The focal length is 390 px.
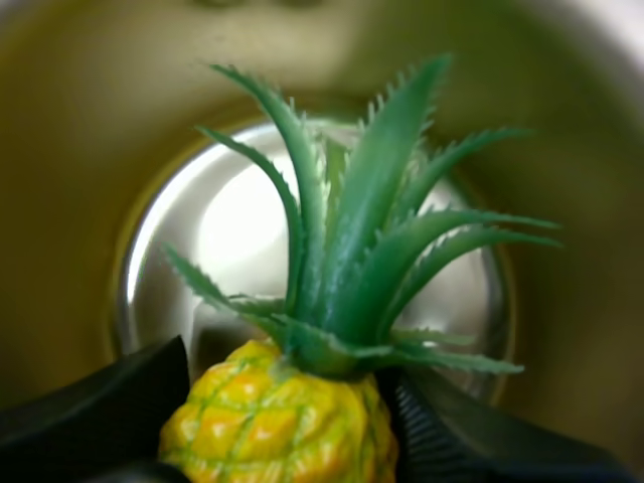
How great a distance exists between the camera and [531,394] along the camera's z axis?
0.134 metres

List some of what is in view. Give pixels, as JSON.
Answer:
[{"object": "pineapple", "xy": [276, 418]}]

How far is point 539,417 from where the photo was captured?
13.1 cm

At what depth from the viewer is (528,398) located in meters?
0.134

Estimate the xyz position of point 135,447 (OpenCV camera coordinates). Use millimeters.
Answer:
(-45, 48, 92)

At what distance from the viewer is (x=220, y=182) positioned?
0.149 meters

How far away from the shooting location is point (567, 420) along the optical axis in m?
0.127

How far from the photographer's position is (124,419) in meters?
0.087

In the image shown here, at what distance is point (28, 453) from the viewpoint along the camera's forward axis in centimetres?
6.2

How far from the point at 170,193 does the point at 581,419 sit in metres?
0.162

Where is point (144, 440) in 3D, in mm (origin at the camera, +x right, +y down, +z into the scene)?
(-45, 48, 96)

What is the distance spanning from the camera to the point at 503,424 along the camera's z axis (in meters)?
0.068
